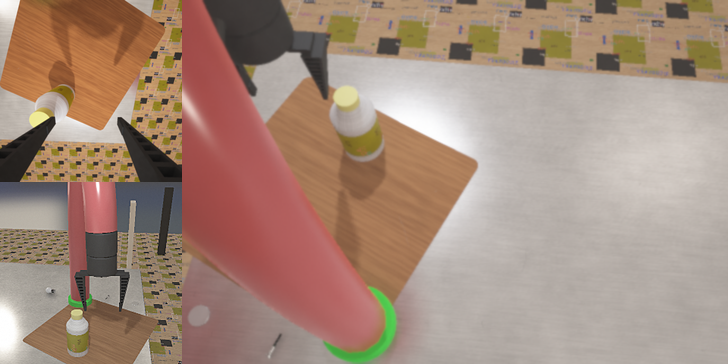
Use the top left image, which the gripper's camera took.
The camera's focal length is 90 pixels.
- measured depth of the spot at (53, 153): 136 cm.
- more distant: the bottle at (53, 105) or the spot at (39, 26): The spot at (39, 26).
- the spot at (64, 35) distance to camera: 21 cm.
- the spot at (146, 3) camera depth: 19 cm.
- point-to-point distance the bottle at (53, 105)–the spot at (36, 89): 13 cm.
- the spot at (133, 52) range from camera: 22 cm.
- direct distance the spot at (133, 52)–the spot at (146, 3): 10 cm.
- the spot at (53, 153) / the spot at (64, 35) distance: 166 cm.
